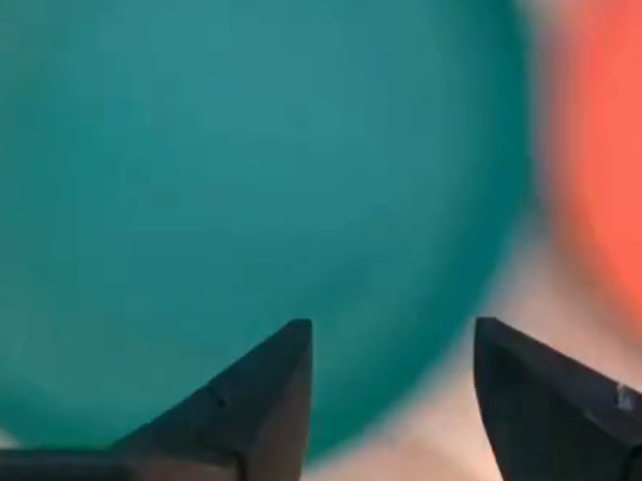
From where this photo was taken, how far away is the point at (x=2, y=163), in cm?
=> Approximately 21.6 centimetres.
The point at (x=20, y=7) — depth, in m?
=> Approximately 0.222 metres.
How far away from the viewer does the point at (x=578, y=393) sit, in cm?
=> Approximately 7.0 centimetres.
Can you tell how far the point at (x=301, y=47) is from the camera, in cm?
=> Approximately 20.0 centimetres.
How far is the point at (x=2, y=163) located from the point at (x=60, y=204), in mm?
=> Approximately 31 millimetres.
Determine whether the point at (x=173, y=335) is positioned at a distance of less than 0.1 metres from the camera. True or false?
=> False.
